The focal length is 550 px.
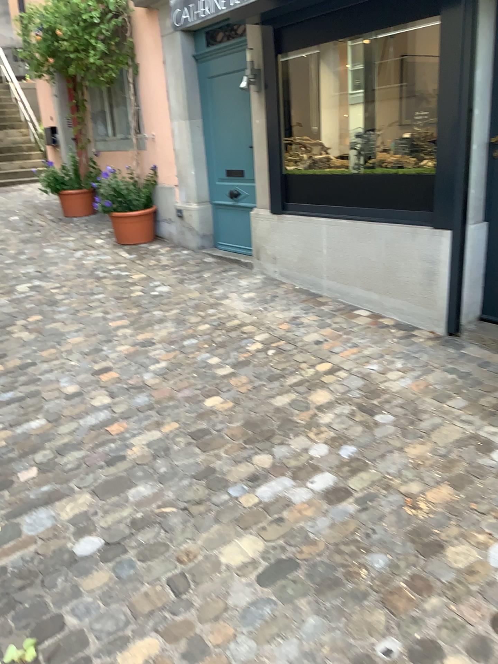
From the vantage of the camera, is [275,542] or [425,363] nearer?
[275,542]

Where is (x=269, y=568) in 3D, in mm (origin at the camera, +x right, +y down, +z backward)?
(72, 802, -1826)

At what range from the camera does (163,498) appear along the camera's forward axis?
2.18m

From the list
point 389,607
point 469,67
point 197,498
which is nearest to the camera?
point 389,607

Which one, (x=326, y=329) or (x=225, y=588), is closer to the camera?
(x=225, y=588)

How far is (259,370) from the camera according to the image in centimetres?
314

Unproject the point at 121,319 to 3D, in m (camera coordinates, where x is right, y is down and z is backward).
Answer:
(-0.91, -0.04, -3.99)

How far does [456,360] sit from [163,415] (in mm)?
1678

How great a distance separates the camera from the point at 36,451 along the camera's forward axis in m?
2.54

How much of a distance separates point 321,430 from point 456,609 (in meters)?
1.03

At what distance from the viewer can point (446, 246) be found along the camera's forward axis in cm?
331

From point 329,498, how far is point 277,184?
3035 millimetres

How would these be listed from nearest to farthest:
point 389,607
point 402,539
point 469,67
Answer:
1. point 389,607
2. point 402,539
3. point 469,67

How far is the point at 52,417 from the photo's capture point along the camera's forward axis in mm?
2801

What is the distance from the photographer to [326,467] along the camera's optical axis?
91.3 inches

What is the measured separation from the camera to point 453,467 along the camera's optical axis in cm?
227

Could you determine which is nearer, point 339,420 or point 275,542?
point 275,542

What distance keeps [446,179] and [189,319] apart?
1.90 m

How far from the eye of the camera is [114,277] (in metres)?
4.94

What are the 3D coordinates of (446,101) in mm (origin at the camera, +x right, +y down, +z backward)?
(1114, -1257, -3115)

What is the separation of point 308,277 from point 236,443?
7.06ft

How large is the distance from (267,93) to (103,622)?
153 inches

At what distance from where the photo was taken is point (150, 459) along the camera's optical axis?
243 cm
